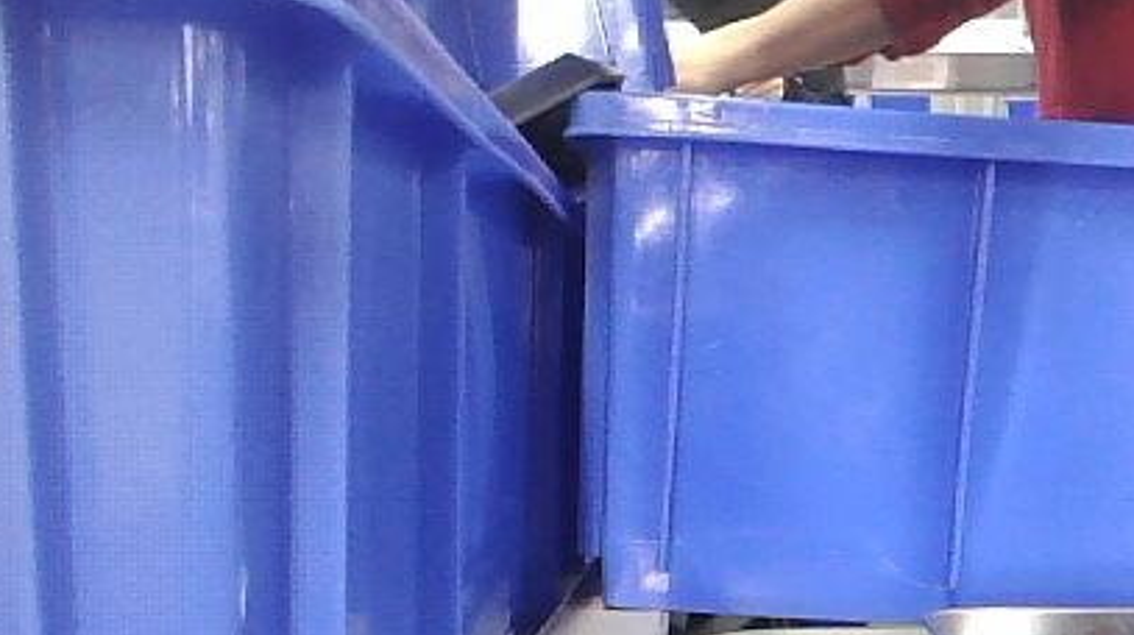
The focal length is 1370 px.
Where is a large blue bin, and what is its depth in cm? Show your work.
Location: (923, 363)
Edge pixels: (1124, 126), (1124, 602)
Size in pixels = 602 - 126 = 476 px
Actual size ≈ 16.7 cm
Depth = focal length * actual size / size in pixels = 1370 * 16.7 / 476 = 48.1 cm
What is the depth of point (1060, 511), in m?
0.493
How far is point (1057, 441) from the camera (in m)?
0.487
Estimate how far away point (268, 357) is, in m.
0.226
